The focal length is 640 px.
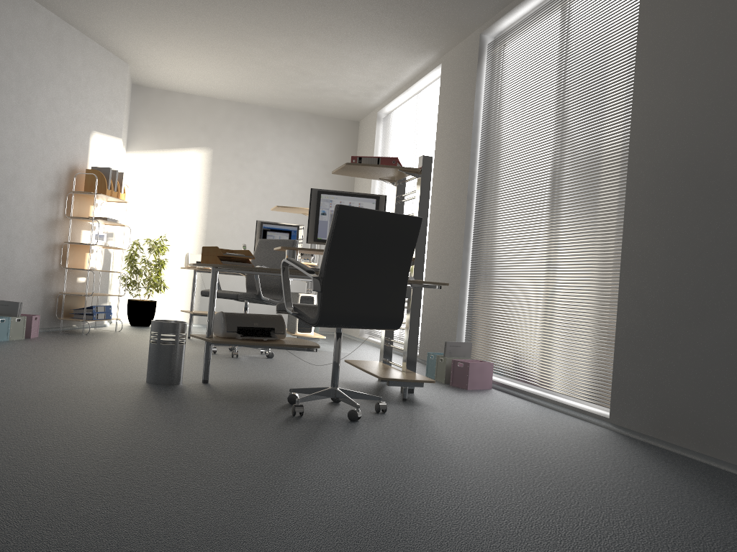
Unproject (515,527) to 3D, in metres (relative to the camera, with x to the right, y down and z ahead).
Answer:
(0.43, 0.73, 1.85)

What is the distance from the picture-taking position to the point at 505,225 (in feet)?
16.2

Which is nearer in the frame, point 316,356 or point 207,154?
point 316,356

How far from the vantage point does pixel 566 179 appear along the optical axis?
4.23 metres

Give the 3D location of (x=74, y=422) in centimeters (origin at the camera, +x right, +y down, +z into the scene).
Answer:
(-123, 61, 266)

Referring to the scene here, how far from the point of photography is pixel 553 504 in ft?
6.85

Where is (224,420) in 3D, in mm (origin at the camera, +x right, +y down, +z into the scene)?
(-663, 666, 2946)

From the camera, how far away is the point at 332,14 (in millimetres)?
5493

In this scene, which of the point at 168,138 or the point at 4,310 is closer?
the point at 4,310

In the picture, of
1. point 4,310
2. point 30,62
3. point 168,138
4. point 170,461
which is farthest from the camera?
point 168,138

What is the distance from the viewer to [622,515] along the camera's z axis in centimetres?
204

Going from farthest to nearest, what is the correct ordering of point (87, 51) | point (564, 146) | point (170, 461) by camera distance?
point (87, 51), point (564, 146), point (170, 461)

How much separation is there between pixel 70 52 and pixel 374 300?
482cm

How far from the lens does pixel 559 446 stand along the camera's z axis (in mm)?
2956

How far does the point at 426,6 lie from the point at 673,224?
2.98 m

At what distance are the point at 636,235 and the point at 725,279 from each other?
2.10 feet

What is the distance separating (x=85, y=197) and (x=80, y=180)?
0.59 ft

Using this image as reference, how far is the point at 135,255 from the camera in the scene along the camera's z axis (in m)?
7.48

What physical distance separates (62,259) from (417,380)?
14.0 ft

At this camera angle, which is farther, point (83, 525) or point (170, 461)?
point (170, 461)

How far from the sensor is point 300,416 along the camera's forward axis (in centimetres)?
316

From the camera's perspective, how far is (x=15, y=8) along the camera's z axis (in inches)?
216

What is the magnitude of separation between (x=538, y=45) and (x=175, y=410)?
149 inches
